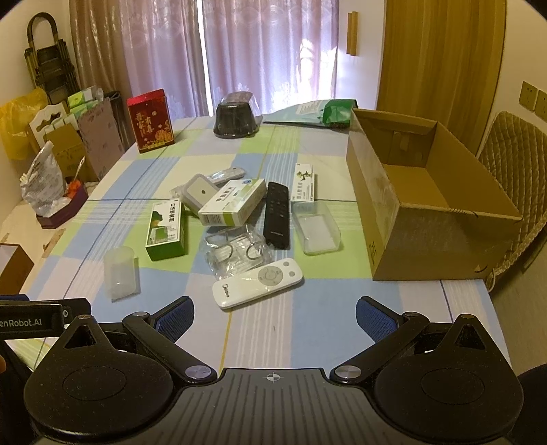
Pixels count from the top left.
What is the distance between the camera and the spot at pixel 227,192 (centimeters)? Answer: Roughly 41.5 centimeters.
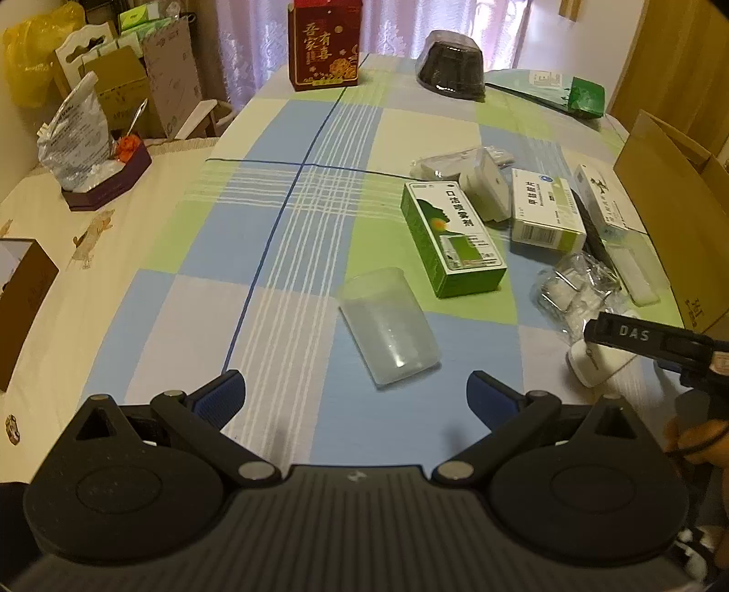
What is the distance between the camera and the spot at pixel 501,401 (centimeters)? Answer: Roughly 10.5 centimeters.
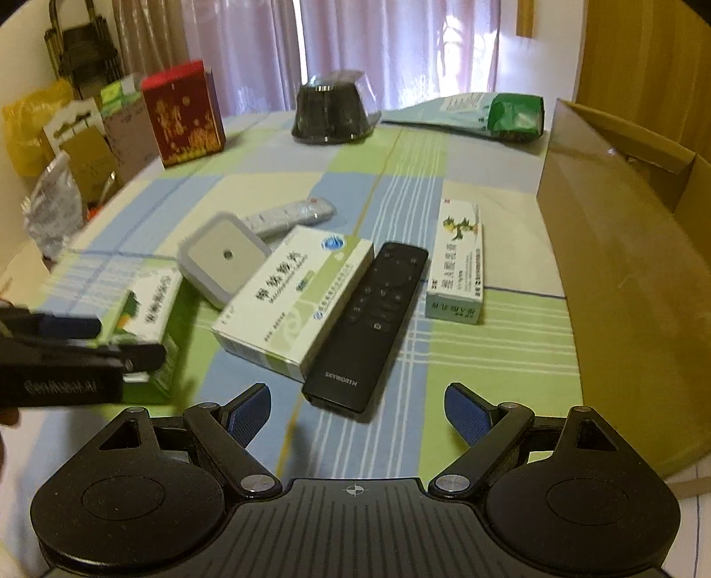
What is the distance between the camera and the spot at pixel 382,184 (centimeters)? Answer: Roughly 35.7 centimeters.
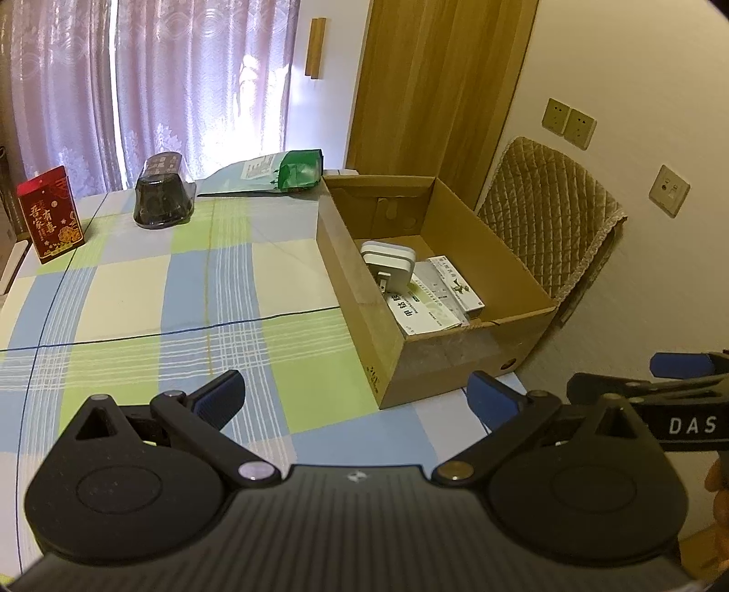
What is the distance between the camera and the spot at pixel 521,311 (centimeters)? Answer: Roughly 41.0 centimeters.
